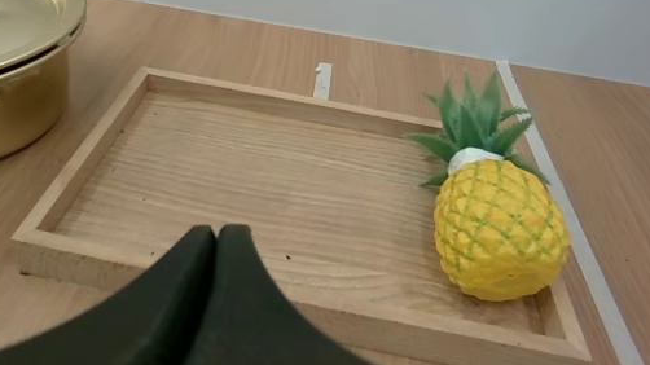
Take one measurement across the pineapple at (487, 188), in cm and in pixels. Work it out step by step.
Actual size ~ 5.3 cm
Opposite edges: (436, 203), (541, 174)
Apparent size = sqrt((541 - 436)**2 + (203 - 174)**2) = 109 px
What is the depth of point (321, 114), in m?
0.34
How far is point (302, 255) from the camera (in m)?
0.26
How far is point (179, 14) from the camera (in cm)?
48.0
